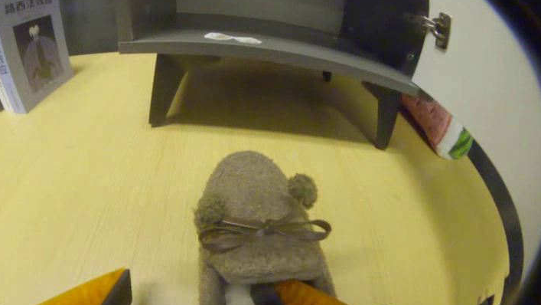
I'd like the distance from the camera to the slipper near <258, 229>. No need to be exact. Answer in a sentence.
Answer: The slipper near <258, 229> lies at roughly 139 millimeters from the camera.
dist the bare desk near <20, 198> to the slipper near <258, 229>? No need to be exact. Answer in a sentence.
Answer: Between the bare desk near <20, 198> and the slipper near <258, 229>, the distance is 264 millimeters.
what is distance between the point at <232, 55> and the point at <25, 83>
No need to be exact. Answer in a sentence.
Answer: The distance of the point at <232, 55> from the point at <25, 83> is about 359 millimeters.
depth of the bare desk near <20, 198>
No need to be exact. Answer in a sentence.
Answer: From where the picture was taken, the bare desk near <20, 198> is about 167 millimeters away.
